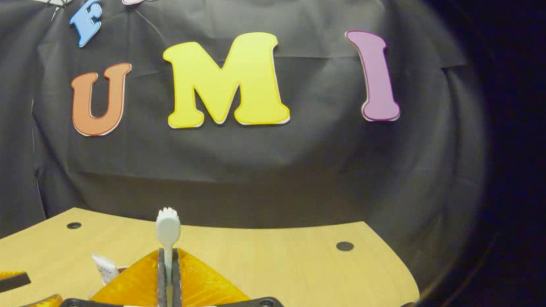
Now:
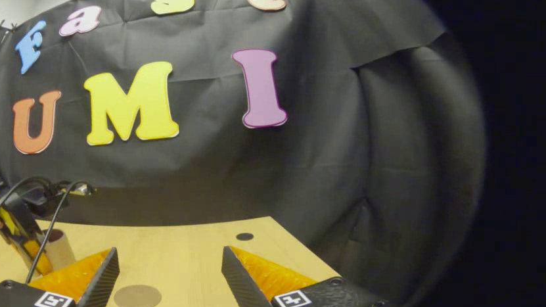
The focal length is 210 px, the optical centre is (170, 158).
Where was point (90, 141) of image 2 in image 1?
[172, 123]
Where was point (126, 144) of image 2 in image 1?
[220, 129]
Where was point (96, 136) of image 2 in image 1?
[181, 117]
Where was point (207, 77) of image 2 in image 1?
[319, 56]
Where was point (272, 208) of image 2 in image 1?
[370, 215]
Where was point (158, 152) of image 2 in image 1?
[261, 141]
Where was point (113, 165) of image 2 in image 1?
[202, 155]
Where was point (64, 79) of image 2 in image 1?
[135, 50]
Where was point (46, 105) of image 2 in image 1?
[113, 80]
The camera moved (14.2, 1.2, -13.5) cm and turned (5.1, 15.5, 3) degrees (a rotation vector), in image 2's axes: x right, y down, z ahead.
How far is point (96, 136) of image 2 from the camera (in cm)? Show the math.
Match in image 1: (181, 117)
Lens distortion: too large to triangulate
Depth by eye ≈ 76.2 cm
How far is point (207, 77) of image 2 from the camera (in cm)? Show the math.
Match in image 1: (319, 56)
Lens distortion: too large to triangulate
Depth by eye ≈ 67.7 cm
